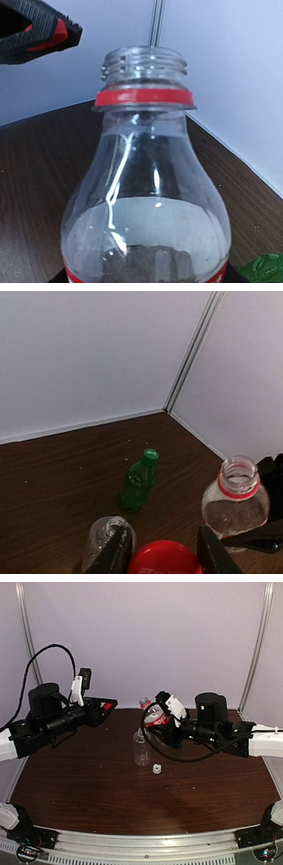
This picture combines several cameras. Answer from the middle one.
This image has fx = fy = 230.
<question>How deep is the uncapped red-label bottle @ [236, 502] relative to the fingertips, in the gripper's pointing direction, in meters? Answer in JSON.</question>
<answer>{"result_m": 0.06}</answer>
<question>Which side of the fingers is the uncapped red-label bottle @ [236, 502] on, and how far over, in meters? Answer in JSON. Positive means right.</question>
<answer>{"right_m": 0.05}</answer>
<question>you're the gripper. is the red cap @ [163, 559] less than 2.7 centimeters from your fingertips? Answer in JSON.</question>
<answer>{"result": true}</answer>
